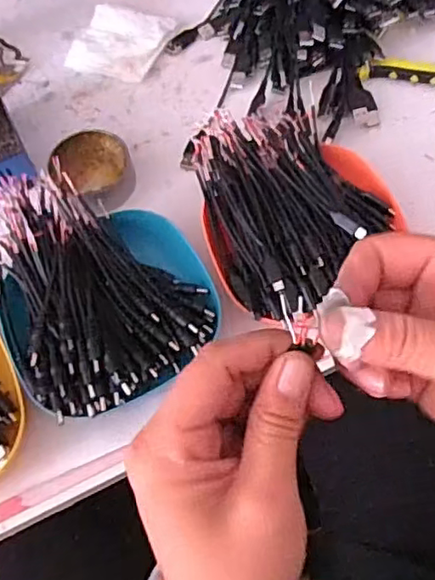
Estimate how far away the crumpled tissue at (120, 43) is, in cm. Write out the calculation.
Edge pixels: (64, 65), (175, 22)
Physical span ≈ 11.1 cm
Span in the image = √((175 - 64)² + (65 - 22)²) = 119 px
Focal length ≈ 620 px
Distance = focal length · physical span / span in the image = 620 · 11.1 / 119 = 57.8 cm
